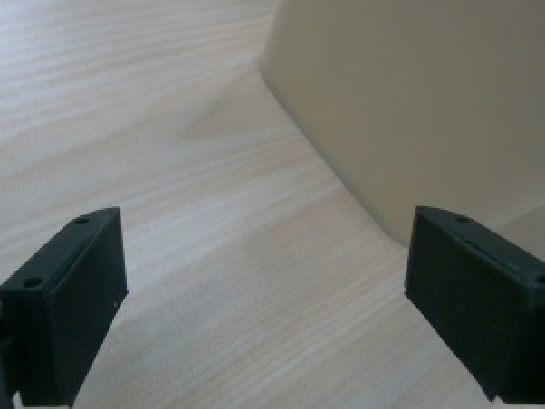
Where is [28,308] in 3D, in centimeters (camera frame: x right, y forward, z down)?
(-4.0, 6.0, 1.7)

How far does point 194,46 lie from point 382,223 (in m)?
0.132

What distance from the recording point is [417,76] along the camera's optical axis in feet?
0.471

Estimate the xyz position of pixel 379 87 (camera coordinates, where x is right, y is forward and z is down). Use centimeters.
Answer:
(4.1, 15.7, -4.5)

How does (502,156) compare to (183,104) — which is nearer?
(502,156)

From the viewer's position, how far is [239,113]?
0.631 ft

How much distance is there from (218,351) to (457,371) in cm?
9.7

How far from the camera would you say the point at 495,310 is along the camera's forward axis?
75 mm

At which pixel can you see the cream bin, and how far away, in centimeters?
(468, 93), 13.3 centimeters

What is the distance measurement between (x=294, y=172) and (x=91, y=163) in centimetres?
8.9

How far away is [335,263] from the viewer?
0.169 m

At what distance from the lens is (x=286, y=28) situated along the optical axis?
0.182 metres

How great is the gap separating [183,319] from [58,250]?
0.242ft

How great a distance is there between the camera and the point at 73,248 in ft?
0.236

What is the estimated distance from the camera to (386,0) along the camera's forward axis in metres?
0.141

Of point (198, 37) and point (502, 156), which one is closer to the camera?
point (502, 156)

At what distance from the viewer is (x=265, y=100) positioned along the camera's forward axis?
0.202 metres

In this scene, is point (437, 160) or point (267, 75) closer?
point (437, 160)
